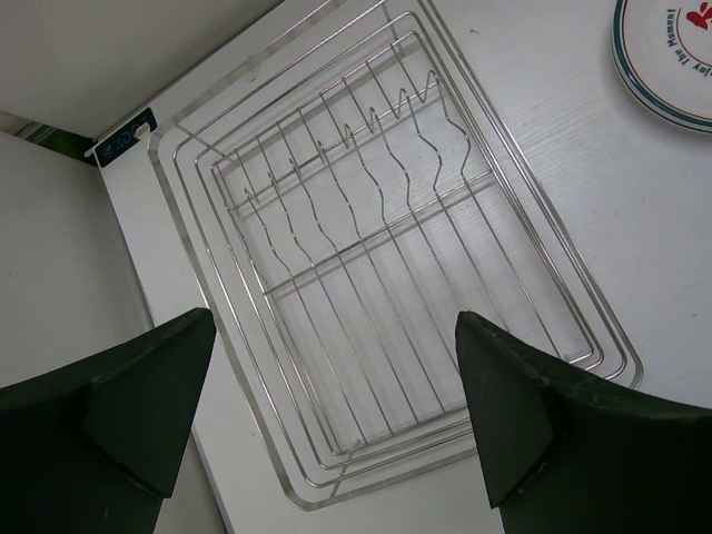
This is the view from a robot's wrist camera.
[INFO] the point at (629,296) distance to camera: 40.0 cm.
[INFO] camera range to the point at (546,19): 42.9 cm.
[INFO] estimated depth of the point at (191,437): 56.5 cm.
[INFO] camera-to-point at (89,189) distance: 62.7 cm.
